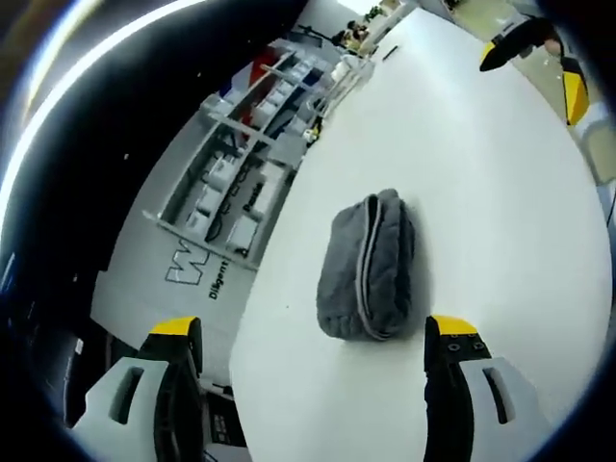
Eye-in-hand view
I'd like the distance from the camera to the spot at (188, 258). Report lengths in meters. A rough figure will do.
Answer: I'd say 2.31 m.
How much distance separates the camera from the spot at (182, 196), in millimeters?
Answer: Roughly 2275 mm.
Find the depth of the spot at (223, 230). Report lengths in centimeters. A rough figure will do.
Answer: Around 261 cm.
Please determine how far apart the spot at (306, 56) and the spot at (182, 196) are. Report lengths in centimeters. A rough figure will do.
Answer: Just about 360 cm.
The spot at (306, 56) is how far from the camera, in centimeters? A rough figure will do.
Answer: Approximately 305 cm.
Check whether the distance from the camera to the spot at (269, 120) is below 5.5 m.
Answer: Yes
